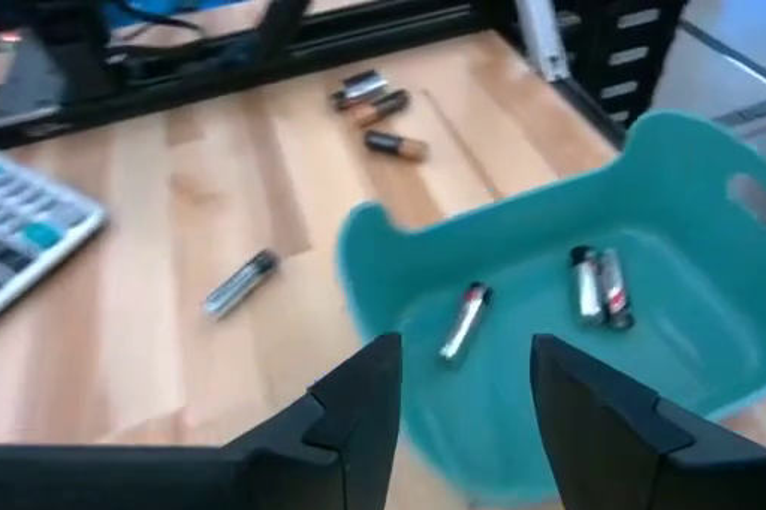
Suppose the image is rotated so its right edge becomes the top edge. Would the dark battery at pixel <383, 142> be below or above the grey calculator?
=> above
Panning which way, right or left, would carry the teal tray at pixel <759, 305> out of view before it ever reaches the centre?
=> left
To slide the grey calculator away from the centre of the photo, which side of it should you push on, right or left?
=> right
